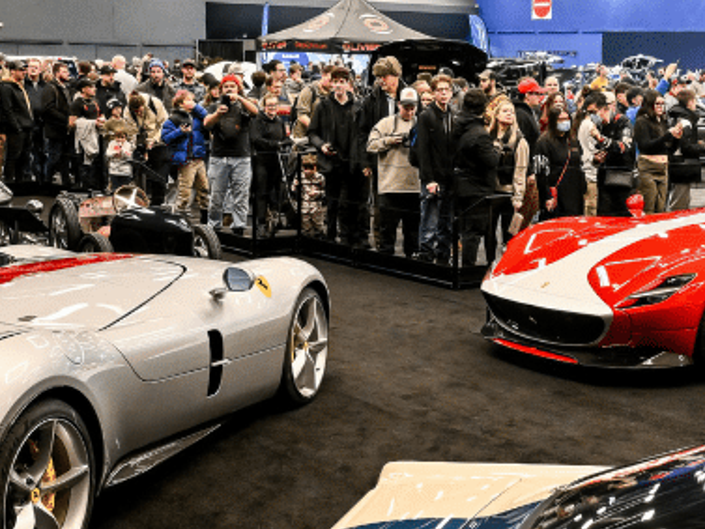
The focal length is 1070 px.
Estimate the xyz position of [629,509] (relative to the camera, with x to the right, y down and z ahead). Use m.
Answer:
(0.51, 0.45, 1.96)

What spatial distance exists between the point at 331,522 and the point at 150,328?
1004mm

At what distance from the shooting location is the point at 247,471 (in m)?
4.60

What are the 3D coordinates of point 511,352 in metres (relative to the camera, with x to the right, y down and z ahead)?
(0.97, 0.54, 6.48)

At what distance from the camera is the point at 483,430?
16.8 feet

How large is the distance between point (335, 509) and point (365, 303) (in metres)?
3.95

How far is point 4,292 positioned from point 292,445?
1.47 metres

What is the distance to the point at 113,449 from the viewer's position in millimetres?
3858

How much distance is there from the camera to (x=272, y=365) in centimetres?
500

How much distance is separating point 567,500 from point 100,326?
89.9 inches

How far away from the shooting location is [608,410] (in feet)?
17.6

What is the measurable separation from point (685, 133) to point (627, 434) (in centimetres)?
547

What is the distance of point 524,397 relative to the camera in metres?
5.64

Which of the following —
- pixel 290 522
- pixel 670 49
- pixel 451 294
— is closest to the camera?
pixel 290 522

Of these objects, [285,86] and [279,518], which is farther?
[285,86]

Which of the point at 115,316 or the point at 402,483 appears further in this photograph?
the point at 115,316

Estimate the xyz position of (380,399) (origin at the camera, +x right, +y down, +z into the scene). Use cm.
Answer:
(15, 71, 565)

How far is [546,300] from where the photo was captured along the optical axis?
5827 millimetres

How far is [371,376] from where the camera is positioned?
607cm

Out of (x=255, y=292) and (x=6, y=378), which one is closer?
(x=6, y=378)

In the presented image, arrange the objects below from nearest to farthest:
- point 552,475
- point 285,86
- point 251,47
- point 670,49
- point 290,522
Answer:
point 552,475 → point 290,522 → point 285,86 → point 251,47 → point 670,49

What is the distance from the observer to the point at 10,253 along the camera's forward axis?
5.01 metres

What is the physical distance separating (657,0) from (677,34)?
1.35 meters
